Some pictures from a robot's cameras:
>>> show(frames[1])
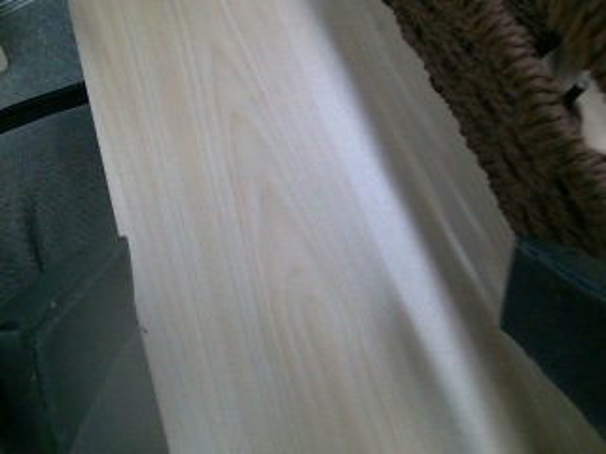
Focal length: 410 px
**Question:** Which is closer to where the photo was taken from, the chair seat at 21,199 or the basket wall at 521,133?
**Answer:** the basket wall

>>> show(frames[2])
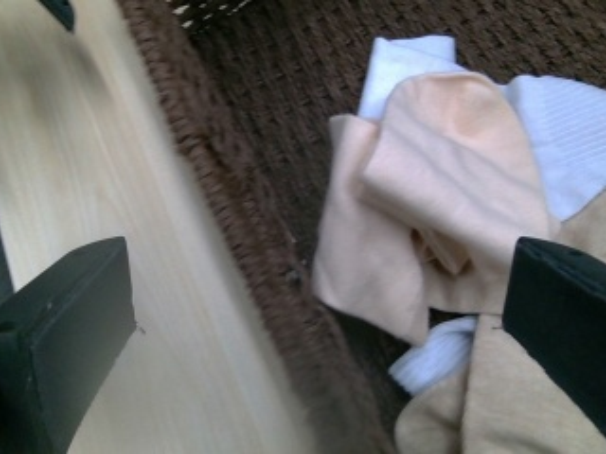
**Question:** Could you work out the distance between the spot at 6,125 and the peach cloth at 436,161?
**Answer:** 0.291 m

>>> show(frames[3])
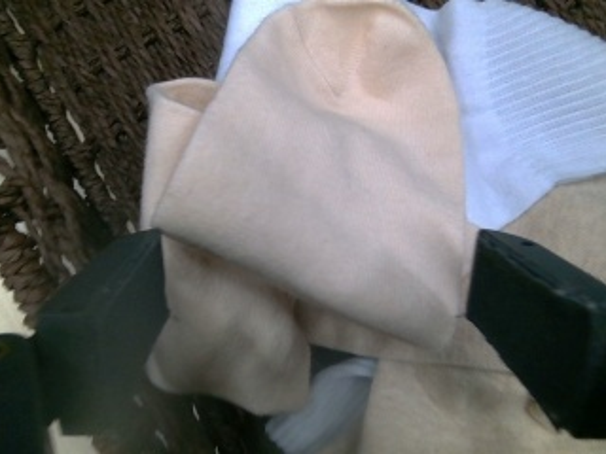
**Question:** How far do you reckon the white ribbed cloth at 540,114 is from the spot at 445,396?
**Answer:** 0.100 m

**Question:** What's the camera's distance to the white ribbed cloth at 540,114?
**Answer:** 0.142 m

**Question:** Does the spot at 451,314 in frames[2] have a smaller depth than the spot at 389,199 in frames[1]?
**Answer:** no

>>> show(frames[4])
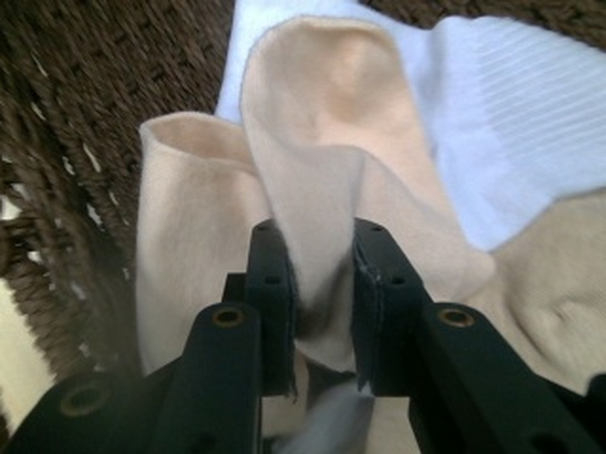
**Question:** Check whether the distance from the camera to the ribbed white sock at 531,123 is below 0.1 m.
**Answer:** no

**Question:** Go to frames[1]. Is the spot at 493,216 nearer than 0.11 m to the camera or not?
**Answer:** no

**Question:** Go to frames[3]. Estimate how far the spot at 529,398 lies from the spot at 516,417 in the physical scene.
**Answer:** 0.009 m

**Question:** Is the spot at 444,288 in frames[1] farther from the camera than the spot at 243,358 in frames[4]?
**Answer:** yes

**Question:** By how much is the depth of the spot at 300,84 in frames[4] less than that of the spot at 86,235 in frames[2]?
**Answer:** 0.129 m

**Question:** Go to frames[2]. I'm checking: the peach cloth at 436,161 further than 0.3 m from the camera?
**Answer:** no

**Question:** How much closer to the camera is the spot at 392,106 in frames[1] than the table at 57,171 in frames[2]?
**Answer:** 0.077 m

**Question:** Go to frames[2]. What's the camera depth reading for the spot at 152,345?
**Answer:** 0.227 m

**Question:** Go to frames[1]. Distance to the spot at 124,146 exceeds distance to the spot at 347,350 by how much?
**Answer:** 0.038 m

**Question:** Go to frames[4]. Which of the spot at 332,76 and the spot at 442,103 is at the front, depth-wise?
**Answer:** the spot at 332,76

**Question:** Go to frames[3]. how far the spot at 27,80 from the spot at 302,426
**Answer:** 0.175 m

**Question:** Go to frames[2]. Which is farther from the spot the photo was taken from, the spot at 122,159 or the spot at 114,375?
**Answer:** the spot at 122,159

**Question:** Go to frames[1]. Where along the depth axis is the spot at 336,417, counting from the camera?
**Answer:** 0.157 m

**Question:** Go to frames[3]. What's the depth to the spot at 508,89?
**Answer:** 0.144 m

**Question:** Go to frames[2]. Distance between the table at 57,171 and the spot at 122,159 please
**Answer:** 0.047 m

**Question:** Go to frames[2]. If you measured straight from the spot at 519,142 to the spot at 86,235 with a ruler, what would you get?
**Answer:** 0.252 m

